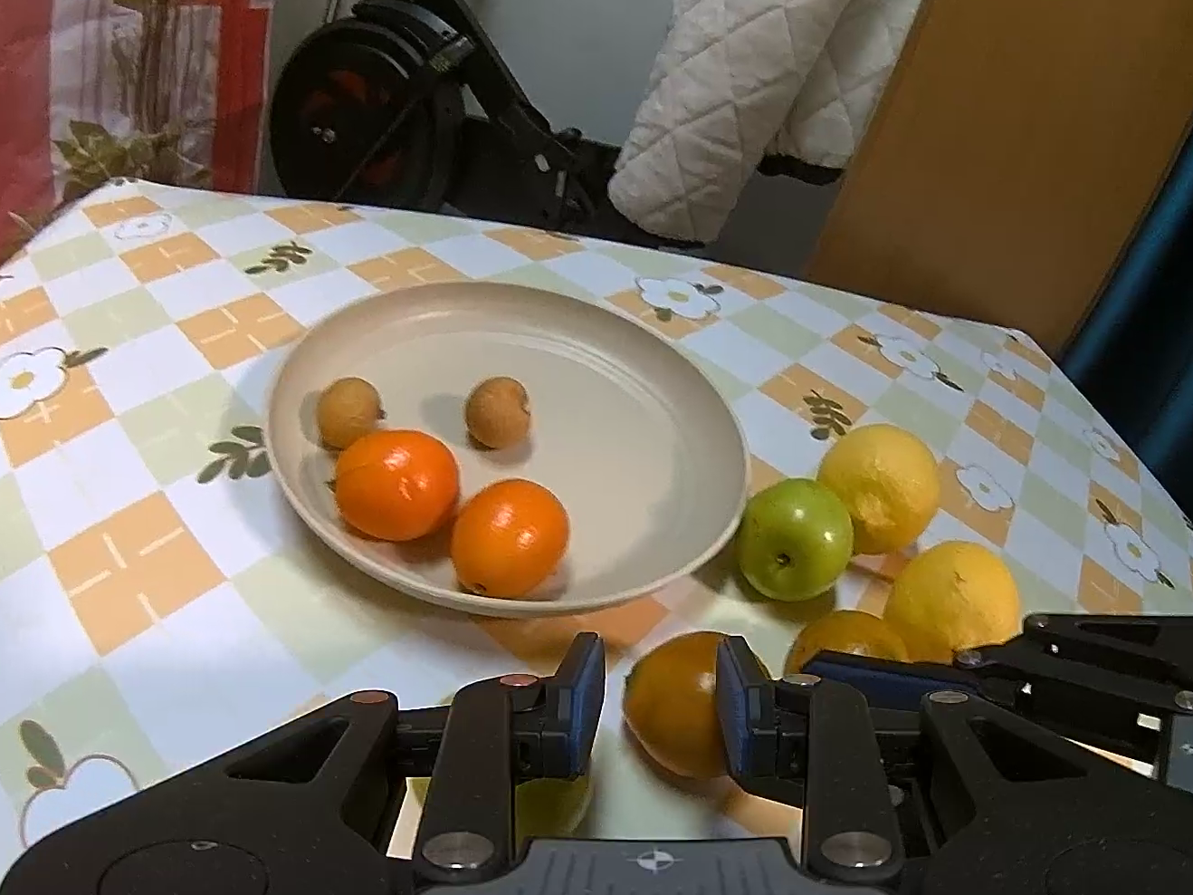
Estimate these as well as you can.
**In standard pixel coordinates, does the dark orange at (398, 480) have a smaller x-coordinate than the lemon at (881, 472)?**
yes

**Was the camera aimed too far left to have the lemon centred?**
yes

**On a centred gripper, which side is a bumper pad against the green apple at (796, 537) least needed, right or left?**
left

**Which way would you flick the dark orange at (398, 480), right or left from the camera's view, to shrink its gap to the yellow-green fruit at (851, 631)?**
right

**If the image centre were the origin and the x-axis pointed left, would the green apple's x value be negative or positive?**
negative

